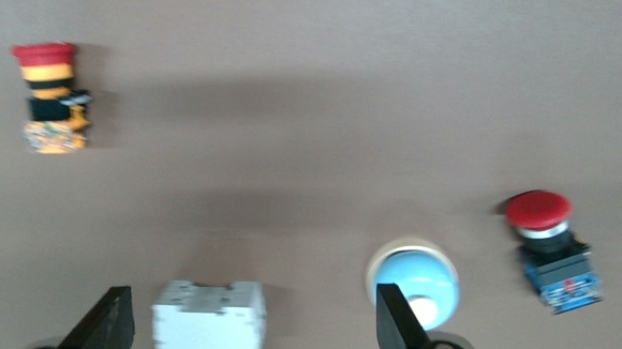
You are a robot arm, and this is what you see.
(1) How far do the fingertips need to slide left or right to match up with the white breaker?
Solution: left: 4.0 cm
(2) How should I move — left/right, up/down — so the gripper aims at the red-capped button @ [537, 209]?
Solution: right: 18.2 cm, up: 0.1 cm
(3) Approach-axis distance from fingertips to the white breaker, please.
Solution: 13.2 cm
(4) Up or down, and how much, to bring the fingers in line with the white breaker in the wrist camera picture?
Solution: down: 9.4 cm
